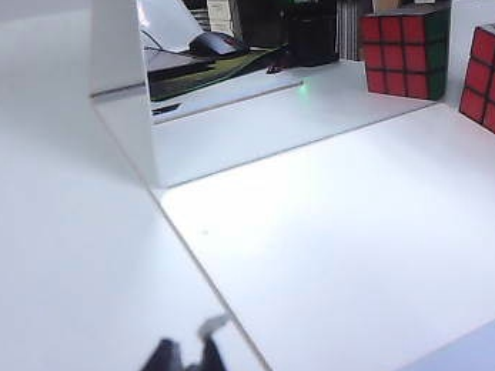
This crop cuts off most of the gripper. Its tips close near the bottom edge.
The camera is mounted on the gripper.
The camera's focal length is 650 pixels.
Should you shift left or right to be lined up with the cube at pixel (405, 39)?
right
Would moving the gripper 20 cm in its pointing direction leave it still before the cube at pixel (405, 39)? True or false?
True
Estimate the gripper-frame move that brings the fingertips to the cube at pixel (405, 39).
Right 9.6 cm; down 7.5 cm; forward 29.1 cm
